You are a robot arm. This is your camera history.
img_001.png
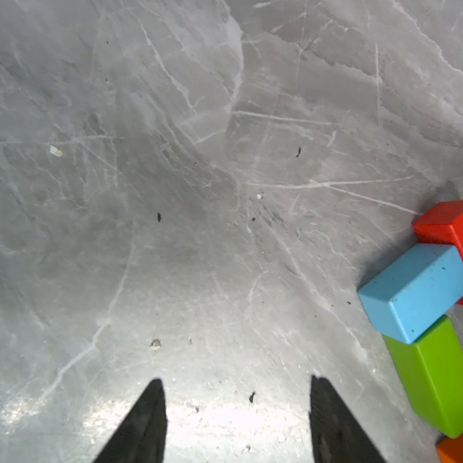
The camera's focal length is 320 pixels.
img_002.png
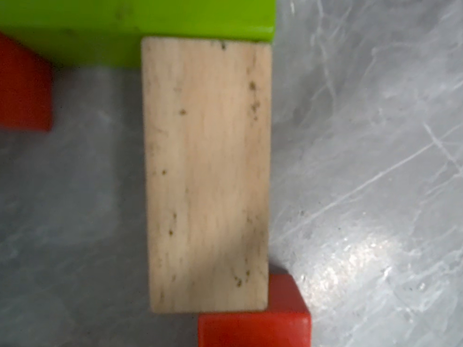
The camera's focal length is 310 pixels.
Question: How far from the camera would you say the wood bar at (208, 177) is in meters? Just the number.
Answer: 0.073

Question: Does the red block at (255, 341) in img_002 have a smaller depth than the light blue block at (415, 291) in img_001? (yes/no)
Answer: Yes.

